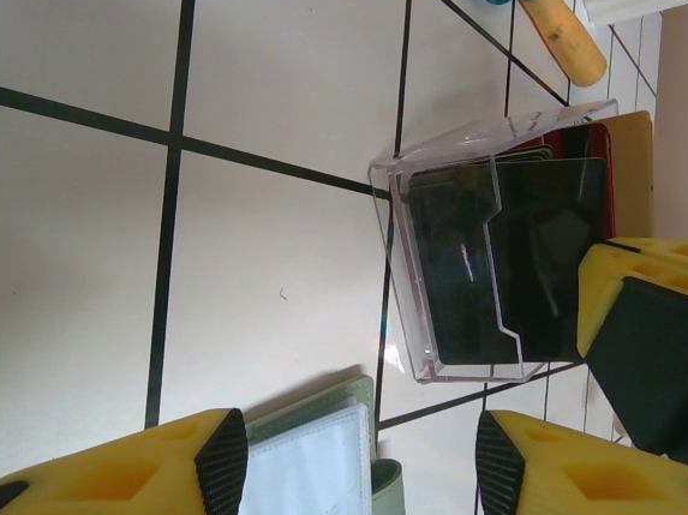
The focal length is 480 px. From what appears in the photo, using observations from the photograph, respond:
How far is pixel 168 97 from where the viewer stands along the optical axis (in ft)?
0.433

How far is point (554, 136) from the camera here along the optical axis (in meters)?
0.194

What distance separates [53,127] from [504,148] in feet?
0.502

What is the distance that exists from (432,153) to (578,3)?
25.6 centimetres

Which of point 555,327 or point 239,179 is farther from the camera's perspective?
point 555,327

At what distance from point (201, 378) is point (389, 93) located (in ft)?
0.445

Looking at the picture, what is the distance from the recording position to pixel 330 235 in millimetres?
180

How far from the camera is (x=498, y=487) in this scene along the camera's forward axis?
7.9 centimetres

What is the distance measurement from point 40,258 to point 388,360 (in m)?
0.140

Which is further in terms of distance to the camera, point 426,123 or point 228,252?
point 426,123

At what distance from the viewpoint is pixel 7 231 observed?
0.352 feet

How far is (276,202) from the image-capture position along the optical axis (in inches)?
6.33

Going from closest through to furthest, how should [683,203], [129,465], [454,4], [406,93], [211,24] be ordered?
[129,465] < [211,24] < [406,93] < [454,4] < [683,203]

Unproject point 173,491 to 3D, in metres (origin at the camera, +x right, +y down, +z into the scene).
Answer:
(-0.022, 0.031, 0.062)

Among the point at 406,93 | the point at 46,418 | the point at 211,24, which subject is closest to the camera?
the point at 46,418

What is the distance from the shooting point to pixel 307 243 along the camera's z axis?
0.563 ft

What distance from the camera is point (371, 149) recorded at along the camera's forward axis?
194 millimetres

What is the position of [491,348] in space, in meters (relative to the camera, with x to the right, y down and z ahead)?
(0.060, 0.037, 0.193)

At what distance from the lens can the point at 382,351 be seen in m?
0.206

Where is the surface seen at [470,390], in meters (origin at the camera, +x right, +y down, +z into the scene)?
(0.071, 0.074, 0.263)

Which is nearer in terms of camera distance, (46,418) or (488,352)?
(46,418)

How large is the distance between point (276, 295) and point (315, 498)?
0.234ft

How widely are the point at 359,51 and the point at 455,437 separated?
0.653ft
